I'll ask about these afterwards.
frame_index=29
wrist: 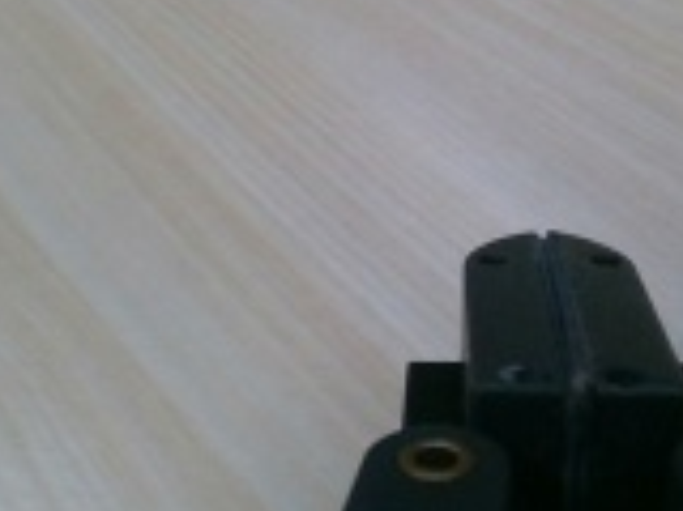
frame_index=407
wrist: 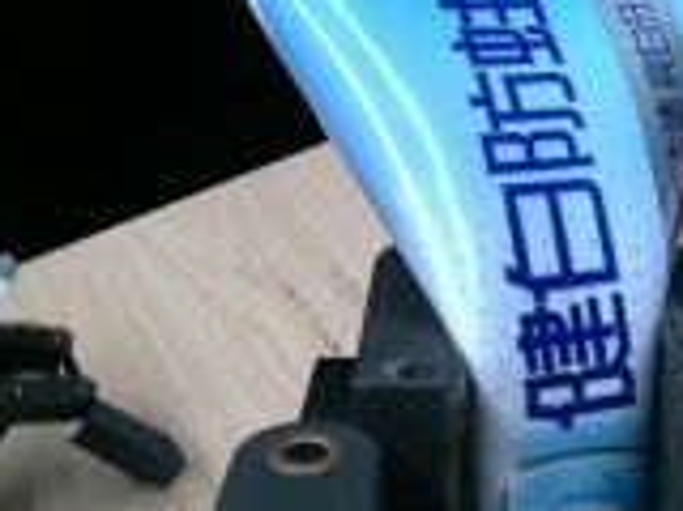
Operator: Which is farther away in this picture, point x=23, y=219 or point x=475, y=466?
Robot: Point x=23, y=219.
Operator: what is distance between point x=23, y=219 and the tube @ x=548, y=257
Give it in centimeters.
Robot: About 90cm.
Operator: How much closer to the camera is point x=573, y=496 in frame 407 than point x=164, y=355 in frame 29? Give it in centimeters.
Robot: 7cm.
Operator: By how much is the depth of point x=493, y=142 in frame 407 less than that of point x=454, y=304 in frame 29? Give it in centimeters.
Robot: 6cm.
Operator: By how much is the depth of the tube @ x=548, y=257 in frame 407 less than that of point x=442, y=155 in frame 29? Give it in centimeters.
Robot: 8cm.
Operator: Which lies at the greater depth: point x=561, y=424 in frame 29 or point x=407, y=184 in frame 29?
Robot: Point x=407, y=184 in frame 29.
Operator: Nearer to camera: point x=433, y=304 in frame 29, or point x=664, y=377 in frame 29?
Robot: Point x=664, y=377 in frame 29.
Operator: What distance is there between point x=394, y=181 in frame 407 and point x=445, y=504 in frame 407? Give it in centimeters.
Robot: About 3cm.
